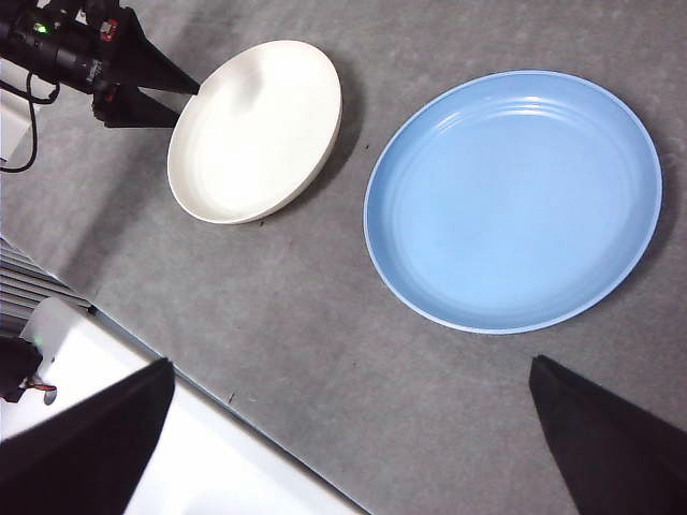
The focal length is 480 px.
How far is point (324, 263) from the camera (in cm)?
41.1
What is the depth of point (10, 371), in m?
0.500
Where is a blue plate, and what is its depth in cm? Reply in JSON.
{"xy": [513, 197], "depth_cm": 35.3}
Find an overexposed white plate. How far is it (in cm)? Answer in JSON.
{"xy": [253, 138], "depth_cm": 49.4}
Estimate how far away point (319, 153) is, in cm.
44.1
